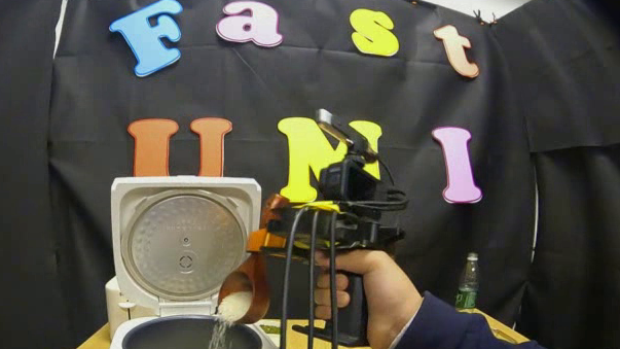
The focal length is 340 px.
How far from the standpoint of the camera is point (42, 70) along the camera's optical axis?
733 mm

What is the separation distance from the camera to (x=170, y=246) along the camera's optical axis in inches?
17.58

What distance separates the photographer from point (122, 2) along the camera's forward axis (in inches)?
36.31

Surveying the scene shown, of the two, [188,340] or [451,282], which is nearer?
[188,340]

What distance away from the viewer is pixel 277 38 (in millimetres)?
1015

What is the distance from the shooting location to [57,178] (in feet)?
2.489

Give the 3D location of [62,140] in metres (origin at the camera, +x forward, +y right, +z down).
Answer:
(0.779, -0.719, -0.150)

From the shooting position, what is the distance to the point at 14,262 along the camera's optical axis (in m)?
0.565

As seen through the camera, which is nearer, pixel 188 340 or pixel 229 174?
pixel 188 340

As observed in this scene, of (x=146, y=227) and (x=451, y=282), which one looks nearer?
(x=146, y=227)

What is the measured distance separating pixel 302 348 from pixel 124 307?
0.388 meters

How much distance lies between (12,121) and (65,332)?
76.3 cm

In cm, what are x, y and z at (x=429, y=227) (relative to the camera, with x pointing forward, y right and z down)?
(99.4, 39.1, 16.5)

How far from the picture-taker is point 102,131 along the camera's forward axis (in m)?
0.833

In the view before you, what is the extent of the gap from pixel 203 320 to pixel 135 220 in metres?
0.210

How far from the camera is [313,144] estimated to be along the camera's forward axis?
99.2 centimetres

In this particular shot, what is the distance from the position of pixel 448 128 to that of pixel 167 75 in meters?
0.937

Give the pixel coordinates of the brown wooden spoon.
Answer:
[250, 282]
